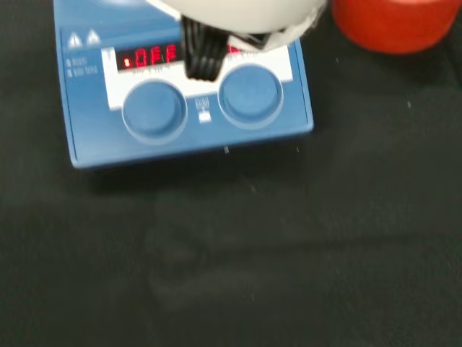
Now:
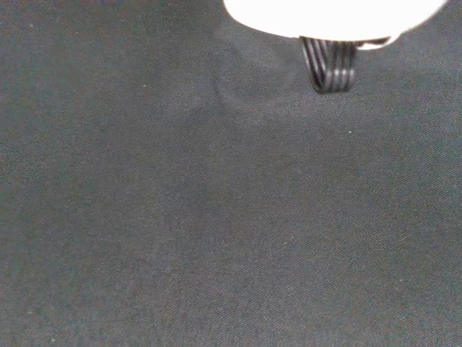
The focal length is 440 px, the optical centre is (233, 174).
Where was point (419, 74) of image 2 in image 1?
[291, 239]
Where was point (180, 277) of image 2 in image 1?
out of view
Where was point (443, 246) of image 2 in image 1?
out of view
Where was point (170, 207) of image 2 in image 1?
out of view
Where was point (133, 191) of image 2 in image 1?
out of view
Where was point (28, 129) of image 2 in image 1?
out of view
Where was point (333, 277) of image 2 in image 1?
out of view
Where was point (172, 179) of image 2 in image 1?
out of view
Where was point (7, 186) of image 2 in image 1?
out of view
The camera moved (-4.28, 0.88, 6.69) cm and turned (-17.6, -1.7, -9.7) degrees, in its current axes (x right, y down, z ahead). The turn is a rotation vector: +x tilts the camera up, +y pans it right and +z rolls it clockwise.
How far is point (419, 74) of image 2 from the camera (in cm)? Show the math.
Match in image 1: (291, 239)
Lens distortion: small
With the camera's turn undone = (291, 239) rotated by (17.6, 1.7, 9.7) degrees = (304, 113)
Shift in x = 304 - 419 = -115 px
Pixels from centre = 304 - 233 = 71 px
Depth = (focal length * move right - pixels from centre * move ahead) / shift = (440 * (-4.28) - 71 * 6.69) / (-115) = (-1883.2 - 474.99) / (-115) = -2358.19 / (-115) = 20.5 cm
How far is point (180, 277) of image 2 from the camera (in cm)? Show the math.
Match in image 1: out of view, so can't triangulate
Depth ≈ 19.9 cm
